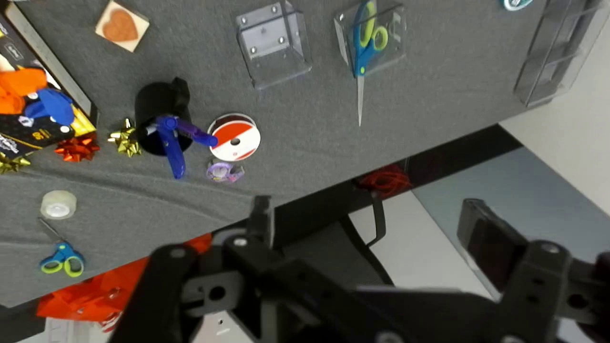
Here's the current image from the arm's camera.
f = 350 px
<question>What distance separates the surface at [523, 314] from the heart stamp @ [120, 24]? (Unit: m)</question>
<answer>Around 0.554 m.</answer>
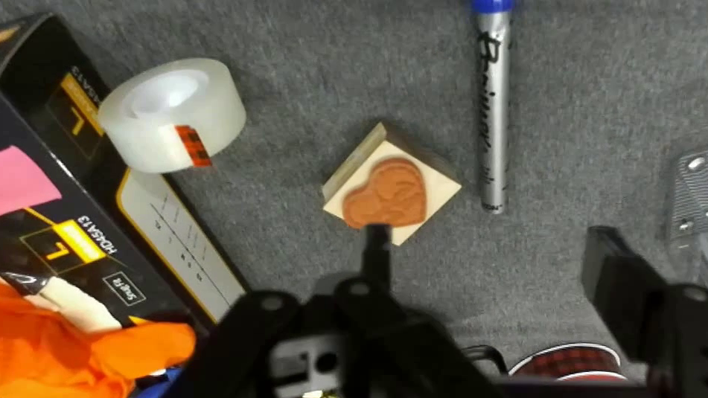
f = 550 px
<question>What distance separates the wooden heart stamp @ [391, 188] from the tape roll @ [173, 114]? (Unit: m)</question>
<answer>Around 0.109 m.</answer>
